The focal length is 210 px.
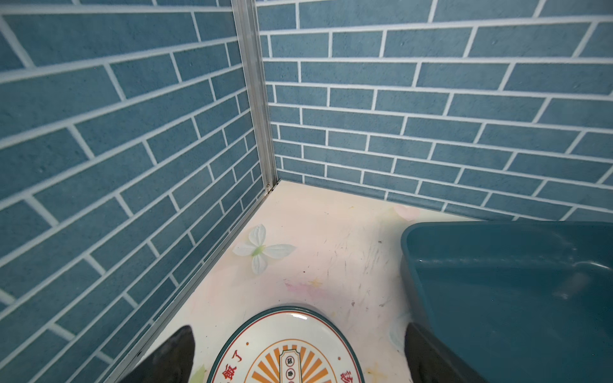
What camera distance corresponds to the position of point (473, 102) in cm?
35.8

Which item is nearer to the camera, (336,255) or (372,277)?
(372,277)

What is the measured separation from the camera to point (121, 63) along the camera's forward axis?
10.13 inches

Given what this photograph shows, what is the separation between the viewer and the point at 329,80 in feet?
1.40

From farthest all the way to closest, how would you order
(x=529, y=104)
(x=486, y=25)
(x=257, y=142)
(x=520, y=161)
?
(x=257, y=142) → (x=520, y=161) → (x=529, y=104) → (x=486, y=25)

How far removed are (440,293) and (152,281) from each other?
45.7 cm

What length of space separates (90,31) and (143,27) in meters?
0.06

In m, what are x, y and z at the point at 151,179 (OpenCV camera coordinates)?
(-0.217, -0.042, 0.317)

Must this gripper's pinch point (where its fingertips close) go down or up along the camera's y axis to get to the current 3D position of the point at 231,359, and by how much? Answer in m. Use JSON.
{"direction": "down", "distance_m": 0.131}

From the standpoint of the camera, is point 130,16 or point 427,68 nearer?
point 130,16

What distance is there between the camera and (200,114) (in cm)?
37.6

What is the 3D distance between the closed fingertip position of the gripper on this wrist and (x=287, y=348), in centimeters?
23.0

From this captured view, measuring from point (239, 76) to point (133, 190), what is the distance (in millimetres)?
291

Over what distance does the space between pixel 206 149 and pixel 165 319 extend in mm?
290

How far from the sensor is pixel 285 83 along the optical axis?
467mm

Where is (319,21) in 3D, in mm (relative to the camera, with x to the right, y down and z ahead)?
(37, -310, 378)

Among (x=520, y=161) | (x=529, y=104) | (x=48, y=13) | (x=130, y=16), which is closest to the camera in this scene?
(x=48, y=13)

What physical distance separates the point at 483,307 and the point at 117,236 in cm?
51.9

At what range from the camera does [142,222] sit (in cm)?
31.7

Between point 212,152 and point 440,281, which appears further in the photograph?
point 212,152

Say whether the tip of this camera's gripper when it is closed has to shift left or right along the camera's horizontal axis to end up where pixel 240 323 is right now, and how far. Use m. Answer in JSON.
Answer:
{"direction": "left", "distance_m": 0.084}

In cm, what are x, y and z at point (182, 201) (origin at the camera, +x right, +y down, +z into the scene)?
(-20.2, -1.3, 37.5)

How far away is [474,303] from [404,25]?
407 mm

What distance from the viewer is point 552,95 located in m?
0.32

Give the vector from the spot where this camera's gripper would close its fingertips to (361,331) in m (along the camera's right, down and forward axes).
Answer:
(0.089, 0.108, 0.205)

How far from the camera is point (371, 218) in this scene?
45.7 cm

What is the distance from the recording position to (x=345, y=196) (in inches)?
20.30
